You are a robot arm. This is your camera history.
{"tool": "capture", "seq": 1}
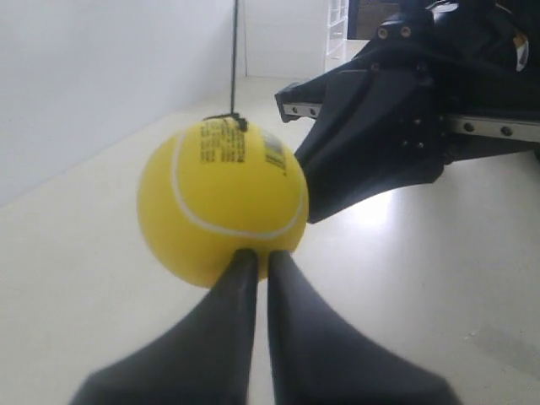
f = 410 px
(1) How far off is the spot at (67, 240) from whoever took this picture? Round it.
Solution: approximately 18 inches
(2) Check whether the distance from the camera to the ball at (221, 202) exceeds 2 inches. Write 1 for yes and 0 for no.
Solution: 1
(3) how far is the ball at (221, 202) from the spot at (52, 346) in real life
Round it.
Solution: approximately 11 inches
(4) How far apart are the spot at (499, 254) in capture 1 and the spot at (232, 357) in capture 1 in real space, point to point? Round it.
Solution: approximately 17 inches
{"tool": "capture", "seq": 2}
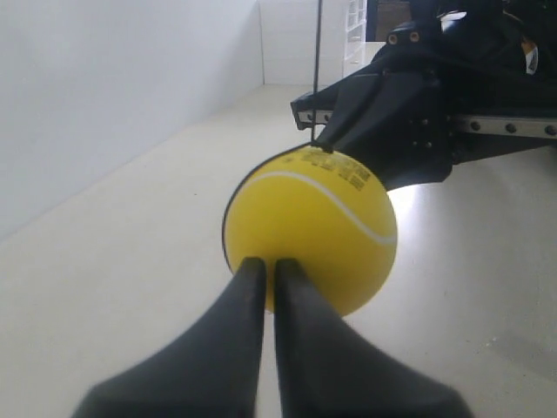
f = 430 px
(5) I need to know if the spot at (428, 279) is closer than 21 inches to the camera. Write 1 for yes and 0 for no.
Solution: 1
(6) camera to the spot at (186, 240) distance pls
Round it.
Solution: approximately 20 inches
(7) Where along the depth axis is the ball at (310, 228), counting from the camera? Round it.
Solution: approximately 5 inches
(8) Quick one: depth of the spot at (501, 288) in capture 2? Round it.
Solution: approximately 16 inches
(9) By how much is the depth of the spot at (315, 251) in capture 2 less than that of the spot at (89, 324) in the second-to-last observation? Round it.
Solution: 9 inches
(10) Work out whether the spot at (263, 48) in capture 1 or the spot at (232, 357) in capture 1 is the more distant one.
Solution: the spot at (263, 48) in capture 1
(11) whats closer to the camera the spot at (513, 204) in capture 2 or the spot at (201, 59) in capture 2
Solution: the spot at (513, 204) in capture 2
